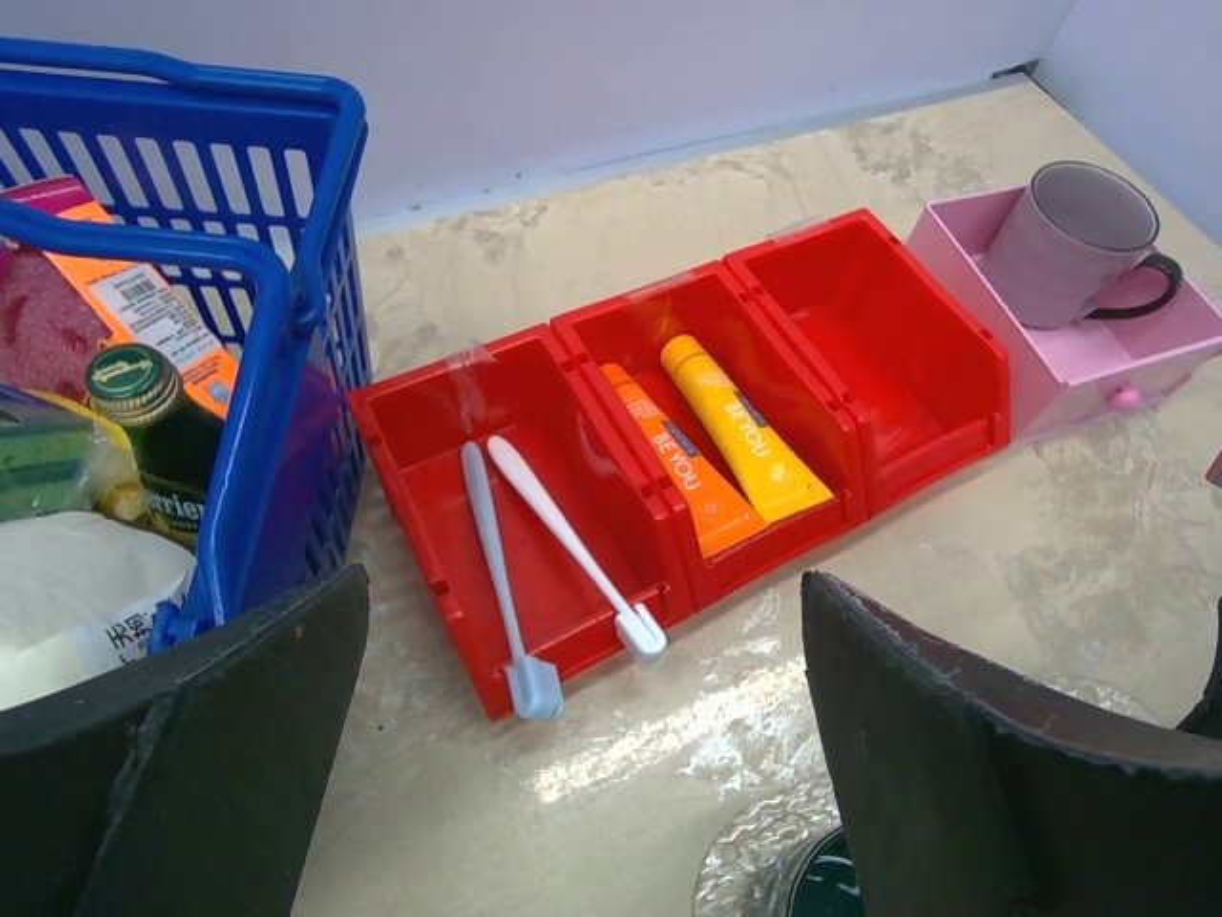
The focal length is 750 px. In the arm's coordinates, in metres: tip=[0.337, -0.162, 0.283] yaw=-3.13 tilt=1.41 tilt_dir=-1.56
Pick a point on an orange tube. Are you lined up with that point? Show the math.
Orange tube: pixel (722, 516)
Spot straight below the gripper: (570, 797)
Error right in the image: about 0.079 m
Error up in the image: about 0.137 m
Image right, in the arm's axes = (cos(yaw), sin(yaw)) = (cos(-3.13), sin(-3.13)) = (-1.000, -0.012)
Image up, in the arm's axes = (-sin(yaw), cos(yaw)) = (0.012, -1.000)
Move = error right * image right + error up * image up = 0.079 * (-1.000, -0.012) + 0.137 * (0.012, -1.000) = (-0.077, -0.138) m
Target = tip + move = (0.337, -0.162) + (-0.077, -0.138) = (0.260, -0.300) m
Length of the move = sqrt((-0.077)^2 + (-0.138)^2) = 0.158 m
Lined up (within 0.02 m)? 0.158 >= 0.02, so no
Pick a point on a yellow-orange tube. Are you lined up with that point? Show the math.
Yellow-orange tube: pixel (783, 488)
Spot straight below the gripper: (570, 797)
Error right in the image: about 0.115 m
Error up in the image: about 0.157 m
Image right, in the arm's axes = (cos(yaw), sin(yaw)) = (cos(-3.13), sin(-3.13)) = (-1.000, -0.012)
Image up, in the arm's axes = (-sin(yaw), cos(yaw)) = (0.012, -1.000)
Move = error right * image right + error up * image up = 0.115 * (-1.000, -0.012) + 0.157 * (0.012, -1.000) = (-0.113, -0.158) m
Target = tip + move = (0.337, -0.162) + (-0.113, -0.158) = (0.224, -0.320) m
Length of the move = sqrt((-0.113)^2 + (-0.158)^2) = 0.194 m
Lined up (within 0.02 m)? 0.194 >= 0.02, so no
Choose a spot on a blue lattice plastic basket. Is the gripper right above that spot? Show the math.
Blue lattice plastic basket: pixel (222, 163)
Spot straight below the gripper: (570, 797)
Error right in the image: about -0.174 m
Error up in the image: about 0.245 m
Image right, in the arm's axes = (cos(yaw), sin(yaw)) = (cos(-3.13), sin(-3.13)) = (-1.000, -0.012)
Image up, in the arm's axes = (-sin(yaw), cos(yaw)) = (0.012, -1.000)
Move = error right * image right + error up * image up = -0.174 * (-1.000, -0.012) + 0.245 * (0.012, -1.000) = (0.177, -0.243) m
Target = tip + move = (0.337, -0.162) + (0.177, -0.243) = (0.514, -0.405) m
Length of the move = sqrt(0.177^2 + (-0.243)^2) = 0.301 m
Lined up (within 0.02 m)? 0.301 >= 0.02, so no
